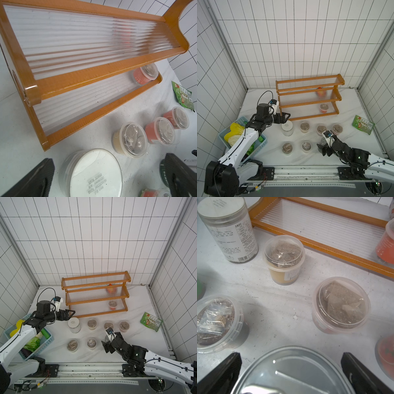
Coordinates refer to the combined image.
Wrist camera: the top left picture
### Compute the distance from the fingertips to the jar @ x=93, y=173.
0.085 metres

